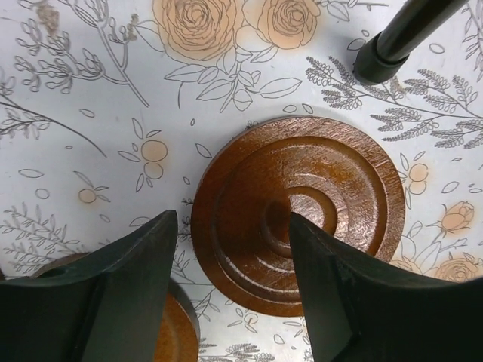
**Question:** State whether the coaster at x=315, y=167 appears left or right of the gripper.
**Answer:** right

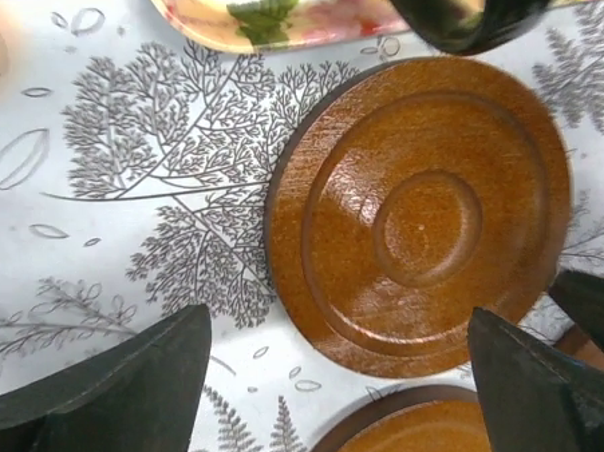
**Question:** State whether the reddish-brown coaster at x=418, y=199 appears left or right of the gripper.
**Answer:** right

